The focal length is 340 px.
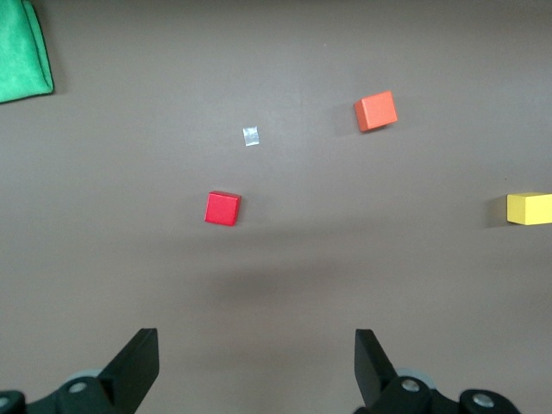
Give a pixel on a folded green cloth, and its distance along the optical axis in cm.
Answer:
(21, 51), 53.2 cm

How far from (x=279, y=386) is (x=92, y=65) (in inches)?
26.29

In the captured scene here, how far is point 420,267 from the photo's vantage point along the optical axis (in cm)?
61.8

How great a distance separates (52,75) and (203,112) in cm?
25.9

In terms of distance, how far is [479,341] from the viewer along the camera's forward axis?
2.101ft

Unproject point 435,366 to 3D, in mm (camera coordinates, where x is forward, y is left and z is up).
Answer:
(644, -304, -304)

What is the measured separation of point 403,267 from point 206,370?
0.418 metres

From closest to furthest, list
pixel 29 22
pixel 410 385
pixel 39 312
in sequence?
pixel 410 385, pixel 29 22, pixel 39 312

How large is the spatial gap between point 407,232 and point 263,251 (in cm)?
26.5

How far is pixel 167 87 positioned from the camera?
565 mm

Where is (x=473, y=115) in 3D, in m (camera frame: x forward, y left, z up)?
(0.585, -0.344, 0.168)

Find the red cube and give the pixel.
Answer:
(222, 209)

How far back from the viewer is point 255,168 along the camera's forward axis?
0.587 m

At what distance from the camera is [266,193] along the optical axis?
1.945ft

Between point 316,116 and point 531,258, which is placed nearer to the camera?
point 316,116

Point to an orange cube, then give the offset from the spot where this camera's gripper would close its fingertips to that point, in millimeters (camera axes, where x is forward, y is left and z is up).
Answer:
(376, 110), offset (366, -166, 221)

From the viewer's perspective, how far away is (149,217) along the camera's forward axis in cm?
59.2

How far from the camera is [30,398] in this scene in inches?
24.81

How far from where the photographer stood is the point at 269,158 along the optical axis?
58.5 centimetres

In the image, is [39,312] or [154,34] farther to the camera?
[39,312]
